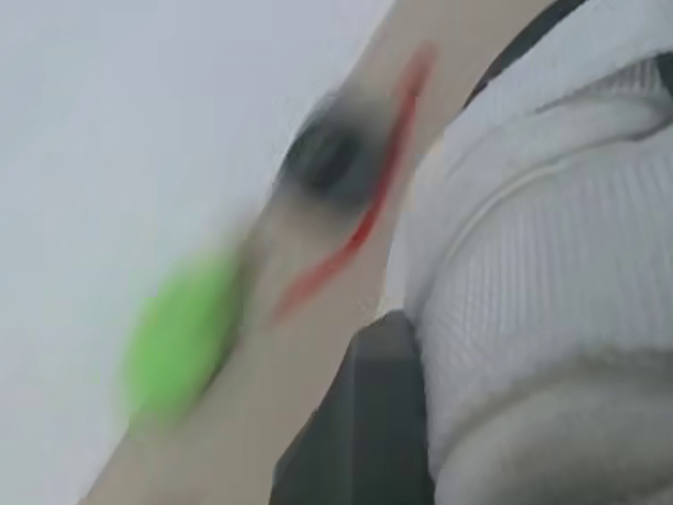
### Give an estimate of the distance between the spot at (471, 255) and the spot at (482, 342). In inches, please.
~0.4 in.

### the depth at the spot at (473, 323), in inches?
~2.5 in.

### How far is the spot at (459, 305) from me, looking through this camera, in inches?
~2.6 in.

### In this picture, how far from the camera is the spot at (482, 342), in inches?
~2.5 in.

